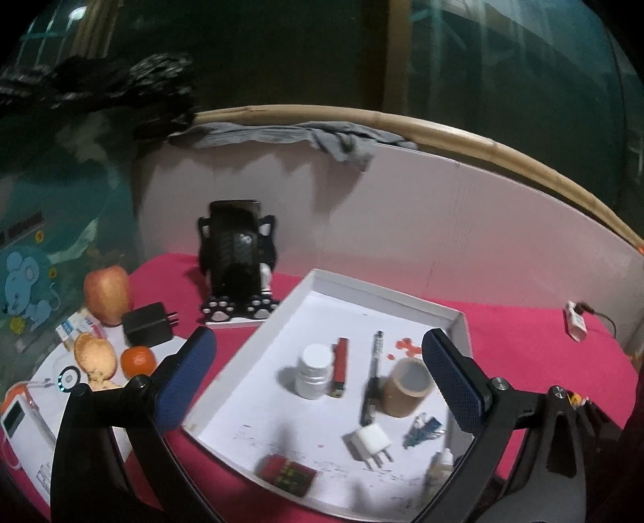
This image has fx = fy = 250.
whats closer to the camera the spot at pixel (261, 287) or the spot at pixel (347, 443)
The spot at pixel (347, 443).
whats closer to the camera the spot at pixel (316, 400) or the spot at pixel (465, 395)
The spot at pixel (465, 395).
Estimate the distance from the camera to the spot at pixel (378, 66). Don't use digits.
Thirty-five centimetres.
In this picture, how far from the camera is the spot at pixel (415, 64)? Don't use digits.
Thirty-eight centimetres.
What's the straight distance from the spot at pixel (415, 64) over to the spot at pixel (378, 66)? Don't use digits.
Twelve centimetres.
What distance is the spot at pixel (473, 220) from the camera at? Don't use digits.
Thirty-five centimetres.
